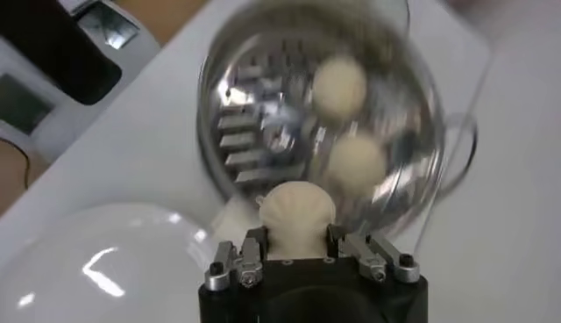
<question>Okay, the steamer @ 255,96 versus the spot at 466,206: which one's closer to the camera?</question>
<answer>the steamer @ 255,96</answer>
<question>Okay, the spot at 528,170 versus the spot at 252,96: which one's closer to the camera?</question>
<answer>the spot at 252,96</answer>
<question>Okay, the spot at 215,247 versus the spot at 405,234: which one's closer to the camera?</question>
<answer>the spot at 215,247</answer>
<question>How far apart, point to point, are the steamer @ 255,96 and the spot at 466,206? A rough figure will do. Don't use digits.</question>
<answer>five hundred forty-six millimetres</answer>
<question>What's the length of the vector from the spot at 528,170 to the spot at 215,247? A rough figure will do. Don't use digits.</question>
<answer>seven hundred seventy-one millimetres</answer>
<question>Say the depth of the spot at 312,126. A rough figure will do. Don't use digits.</question>
<answer>three hundred eighty-two millimetres</answer>
